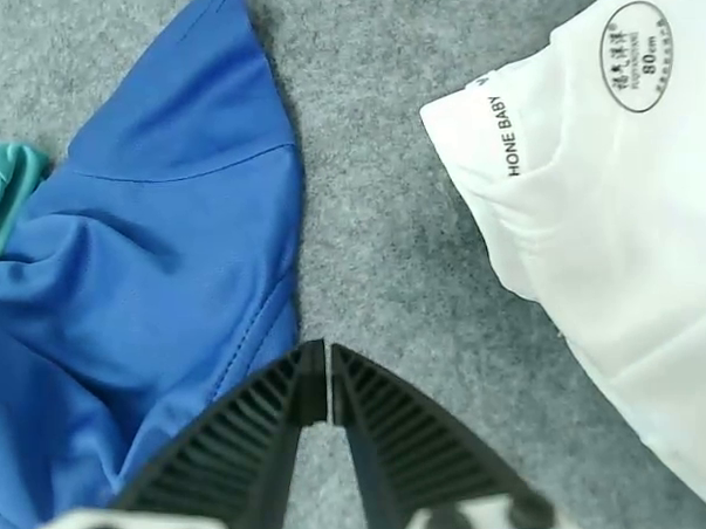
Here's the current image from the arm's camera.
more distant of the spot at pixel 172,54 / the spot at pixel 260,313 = spot at pixel 172,54
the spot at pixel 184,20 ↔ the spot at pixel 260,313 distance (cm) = 12.8
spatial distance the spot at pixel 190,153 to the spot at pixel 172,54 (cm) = 4.2
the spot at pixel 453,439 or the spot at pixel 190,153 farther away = spot at pixel 190,153
